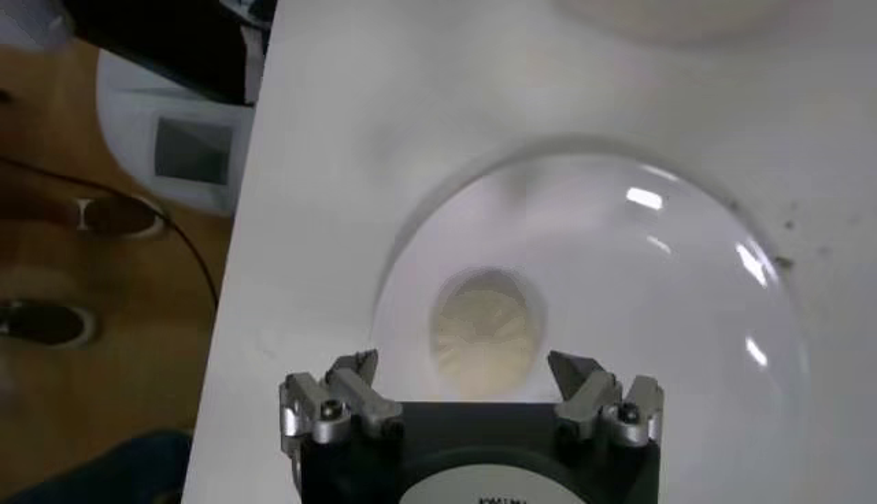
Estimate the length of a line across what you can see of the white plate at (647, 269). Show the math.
Real size ≈ 31.3 cm
Edge pixels: (412, 239), (808, 392)
Apparent size = √((808 − 412)² + (392 − 239)²) = 425 px
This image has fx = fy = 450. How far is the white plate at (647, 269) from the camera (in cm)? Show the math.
Depth = focal length × real size / apparent size = 450 × 31.3 / 425 = 33.1 cm
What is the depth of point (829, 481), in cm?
33.1
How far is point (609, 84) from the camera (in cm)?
36.6
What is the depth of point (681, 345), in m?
0.341
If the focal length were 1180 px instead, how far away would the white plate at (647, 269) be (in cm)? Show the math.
Depth = focal length × real size / apparent size = 1180 × 31.3 / 425 = 86.9 cm
